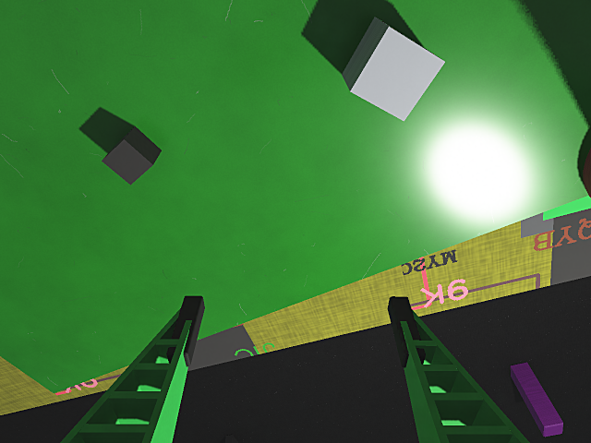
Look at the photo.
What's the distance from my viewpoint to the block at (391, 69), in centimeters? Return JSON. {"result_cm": 20.1}
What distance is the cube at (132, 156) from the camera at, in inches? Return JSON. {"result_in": 9.3}
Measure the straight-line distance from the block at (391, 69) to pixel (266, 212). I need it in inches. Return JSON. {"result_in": 5.1}
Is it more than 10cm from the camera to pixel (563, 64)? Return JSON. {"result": true}
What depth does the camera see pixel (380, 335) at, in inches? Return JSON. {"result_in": 62.9}
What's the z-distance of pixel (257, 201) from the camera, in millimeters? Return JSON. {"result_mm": 281}
